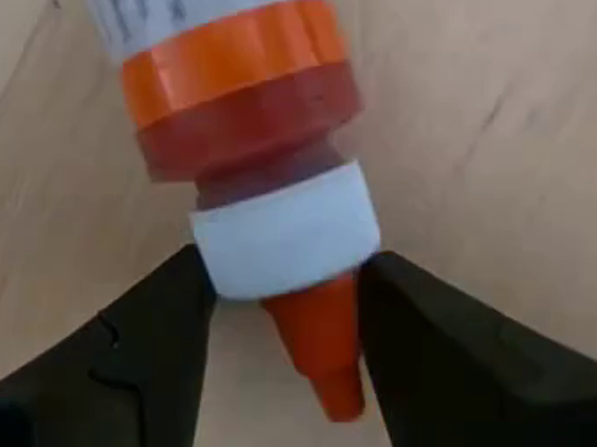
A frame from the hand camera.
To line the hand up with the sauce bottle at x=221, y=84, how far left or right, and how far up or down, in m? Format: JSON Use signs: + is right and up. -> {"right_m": -0.012, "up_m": 0.038}
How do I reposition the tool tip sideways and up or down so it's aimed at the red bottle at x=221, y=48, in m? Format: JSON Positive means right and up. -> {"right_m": -0.012, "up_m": 0.043}
